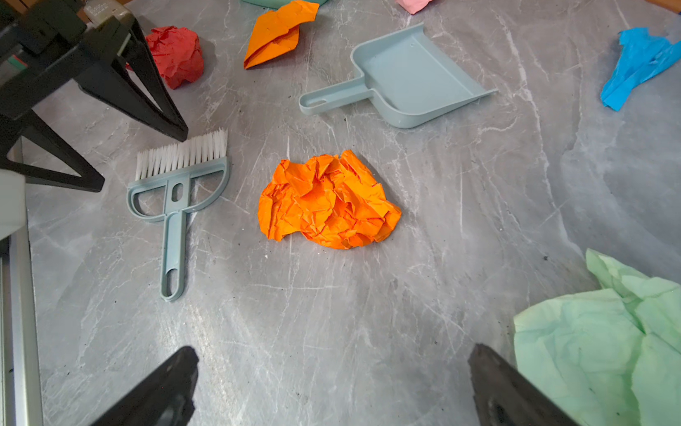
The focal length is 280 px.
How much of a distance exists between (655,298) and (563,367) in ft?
0.23

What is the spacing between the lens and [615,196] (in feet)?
0.77

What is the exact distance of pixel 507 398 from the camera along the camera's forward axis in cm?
7.9

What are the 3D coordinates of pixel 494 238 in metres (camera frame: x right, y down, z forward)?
(0.125, 0.019, 0.231)

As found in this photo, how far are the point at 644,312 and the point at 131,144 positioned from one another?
479mm

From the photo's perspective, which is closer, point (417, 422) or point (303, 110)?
point (417, 422)

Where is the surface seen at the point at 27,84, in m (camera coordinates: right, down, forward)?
(-0.169, -0.065, 0.143)

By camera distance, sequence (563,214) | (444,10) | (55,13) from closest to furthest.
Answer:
(55,13) < (563,214) < (444,10)

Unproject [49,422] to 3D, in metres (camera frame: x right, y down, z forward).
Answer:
(-0.222, 0.149, 0.213)

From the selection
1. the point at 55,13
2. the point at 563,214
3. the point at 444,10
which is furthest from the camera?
the point at 444,10

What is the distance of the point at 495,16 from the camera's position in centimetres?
33.9

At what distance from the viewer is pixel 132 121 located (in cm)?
33.7

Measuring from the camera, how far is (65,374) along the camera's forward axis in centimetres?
22.5

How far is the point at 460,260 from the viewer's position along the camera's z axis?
22.7cm

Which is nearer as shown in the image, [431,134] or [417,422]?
[417,422]

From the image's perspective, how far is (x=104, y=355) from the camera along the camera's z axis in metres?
0.23

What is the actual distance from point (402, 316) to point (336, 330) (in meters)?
0.05

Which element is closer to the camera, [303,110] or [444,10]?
[303,110]

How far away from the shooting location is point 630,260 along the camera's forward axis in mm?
214

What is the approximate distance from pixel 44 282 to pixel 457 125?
0.42 m

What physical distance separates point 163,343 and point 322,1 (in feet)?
1.41

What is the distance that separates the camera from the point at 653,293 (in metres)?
0.18
